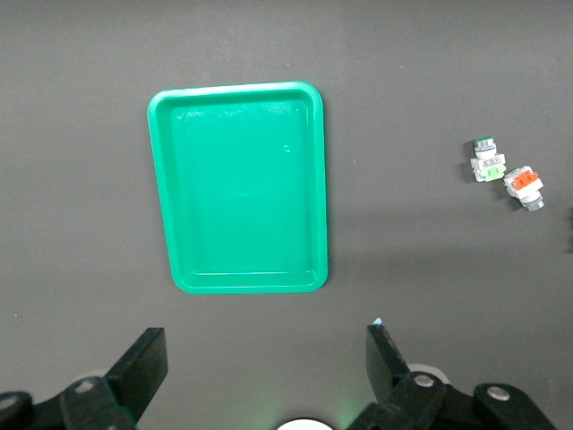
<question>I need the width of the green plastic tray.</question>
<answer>26.4 centimeters</answer>
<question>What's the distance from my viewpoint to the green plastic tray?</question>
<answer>55.1 centimeters</answer>
